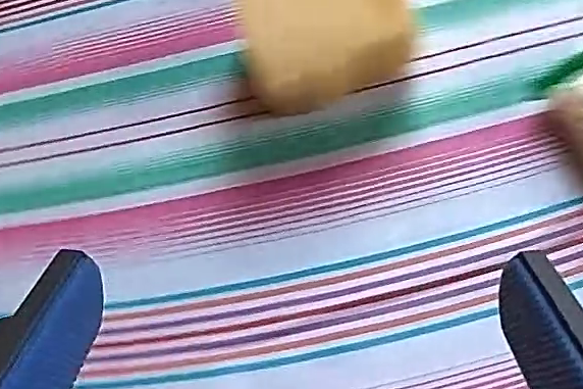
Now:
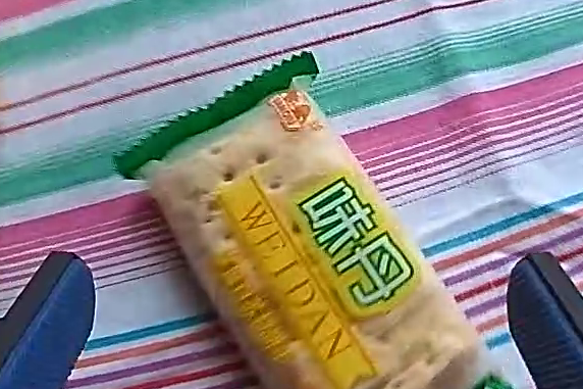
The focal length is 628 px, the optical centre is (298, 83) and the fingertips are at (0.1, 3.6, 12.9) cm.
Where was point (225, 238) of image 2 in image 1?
out of view
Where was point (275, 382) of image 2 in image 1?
out of view
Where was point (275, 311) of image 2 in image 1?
out of view
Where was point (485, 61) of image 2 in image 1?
out of view
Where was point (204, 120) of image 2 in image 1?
out of view
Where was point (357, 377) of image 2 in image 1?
out of view
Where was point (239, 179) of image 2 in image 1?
out of view
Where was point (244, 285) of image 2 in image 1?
out of view
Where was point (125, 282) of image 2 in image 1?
[536, 174]
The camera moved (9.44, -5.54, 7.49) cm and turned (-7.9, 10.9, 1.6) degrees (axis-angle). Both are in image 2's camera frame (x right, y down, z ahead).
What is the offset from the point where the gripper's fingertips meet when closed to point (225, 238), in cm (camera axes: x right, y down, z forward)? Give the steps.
Match in image 1: out of view, so can't triangulate
Estimated depth ≈ 15.5 cm
Right of the camera = (x - centre x) · depth / focal length = (225 - 298) · 15.5 / 628 = -1.8 cm
Down from the camera = (y - centre y) · depth / focal length = (238 - 83) · 15.5 / 628 = 3.8 cm
From the fingertips = (right, down, depth) - fingertips = (-1.8, 3.8, 15.5) - (0.1, 3.6, 12.9) = (-1.9, 0.2, 2.6) cm
Would closing now pinch that exact spot? no
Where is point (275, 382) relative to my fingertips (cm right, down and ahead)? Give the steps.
Match in image 1: out of view, so can't triangulate
Estimated depth ≈ 14.4 cm
Right of the camera ≈ -0.6 cm
Down from the camera ≈ 7.4 cm
From the fingertips = (right, down, depth) - fingertips = (-0.6, 7.4, 14.4) - (0.1, 3.6, 12.9) = (-0.7, 3.8, 1.5) cm
Would closing now pinch that exact spot? no
